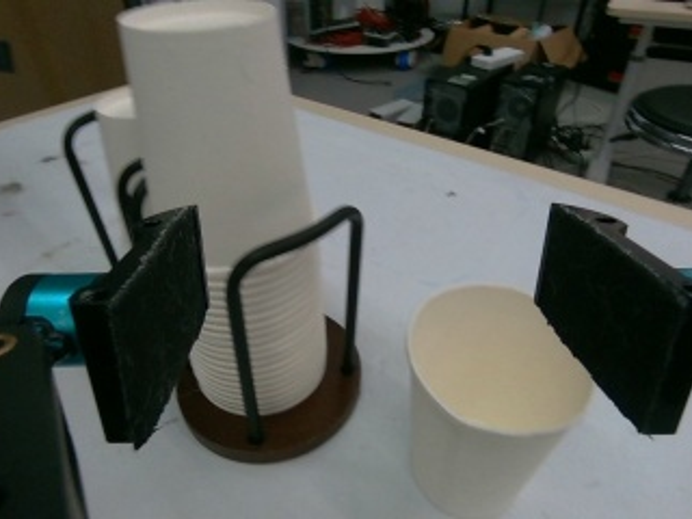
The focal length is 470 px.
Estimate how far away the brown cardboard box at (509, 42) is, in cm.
250.7
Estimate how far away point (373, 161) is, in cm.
51.0
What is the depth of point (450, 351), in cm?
22.3
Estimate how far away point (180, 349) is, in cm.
9.1
